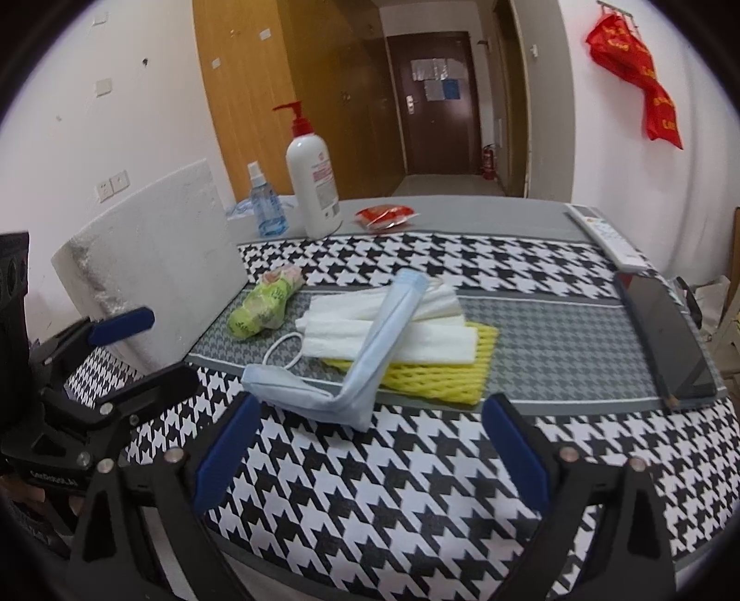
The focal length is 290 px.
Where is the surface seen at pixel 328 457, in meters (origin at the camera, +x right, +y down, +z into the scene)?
(-0.025, 0.083, 0.149)

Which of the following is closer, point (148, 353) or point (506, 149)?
point (148, 353)

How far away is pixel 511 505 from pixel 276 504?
0.419 ft

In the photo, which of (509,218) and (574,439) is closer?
(574,439)

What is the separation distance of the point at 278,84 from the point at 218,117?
45.6cm

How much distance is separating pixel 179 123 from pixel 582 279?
1755 millimetres

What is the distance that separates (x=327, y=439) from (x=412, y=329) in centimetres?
9.1

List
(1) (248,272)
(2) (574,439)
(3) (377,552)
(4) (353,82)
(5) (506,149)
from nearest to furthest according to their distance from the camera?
1. (3) (377,552)
2. (2) (574,439)
3. (1) (248,272)
4. (4) (353,82)
5. (5) (506,149)

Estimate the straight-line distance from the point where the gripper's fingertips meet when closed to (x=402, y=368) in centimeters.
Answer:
5.2

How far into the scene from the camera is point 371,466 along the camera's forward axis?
14.2cm

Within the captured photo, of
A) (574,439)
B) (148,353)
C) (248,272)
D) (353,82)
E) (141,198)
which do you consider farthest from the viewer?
(353,82)

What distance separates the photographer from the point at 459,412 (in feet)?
0.52

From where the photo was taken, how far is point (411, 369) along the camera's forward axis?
176 millimetres

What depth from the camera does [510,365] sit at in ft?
0.58

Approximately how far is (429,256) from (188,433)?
287 millimetres

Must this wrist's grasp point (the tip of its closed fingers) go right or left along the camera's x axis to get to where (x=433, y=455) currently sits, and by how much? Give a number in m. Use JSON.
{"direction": "right", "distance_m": 0.034}

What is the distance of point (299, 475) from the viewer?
0.14 metres

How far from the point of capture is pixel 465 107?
269.1 cm

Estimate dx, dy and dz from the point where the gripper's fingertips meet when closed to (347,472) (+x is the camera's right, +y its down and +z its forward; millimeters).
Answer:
(-14, 52, 11)

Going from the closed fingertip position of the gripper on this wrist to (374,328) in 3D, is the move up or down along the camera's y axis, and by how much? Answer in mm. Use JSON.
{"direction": "up", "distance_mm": 30}

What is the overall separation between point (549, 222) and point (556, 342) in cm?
24.9

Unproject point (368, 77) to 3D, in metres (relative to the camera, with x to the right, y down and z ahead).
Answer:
(-0.019, -2.180, 1.932)

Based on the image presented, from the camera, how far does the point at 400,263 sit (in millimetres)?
301

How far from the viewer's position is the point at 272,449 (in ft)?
0.52

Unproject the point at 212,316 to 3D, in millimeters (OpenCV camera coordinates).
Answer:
(-170, 2, 272)

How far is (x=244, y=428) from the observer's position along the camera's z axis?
0.09 m

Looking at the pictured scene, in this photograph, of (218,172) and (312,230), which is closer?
(312,230)
